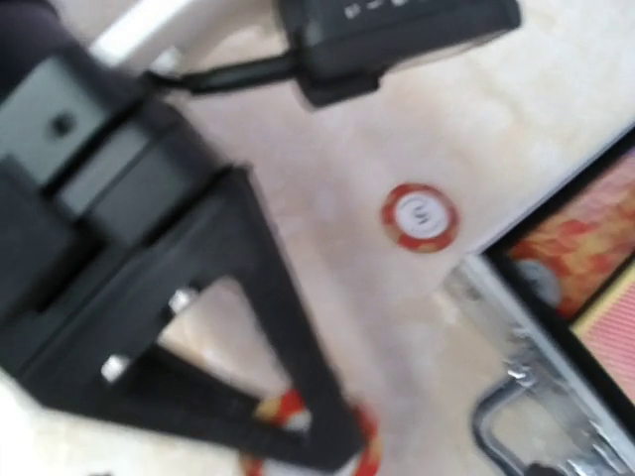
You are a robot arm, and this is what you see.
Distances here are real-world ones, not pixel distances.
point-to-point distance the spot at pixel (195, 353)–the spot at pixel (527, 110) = 23.9 cm
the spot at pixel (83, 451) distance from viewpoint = 18.6 cm
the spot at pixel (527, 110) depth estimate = 29.5 cm
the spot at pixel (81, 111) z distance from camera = 6.1 cm
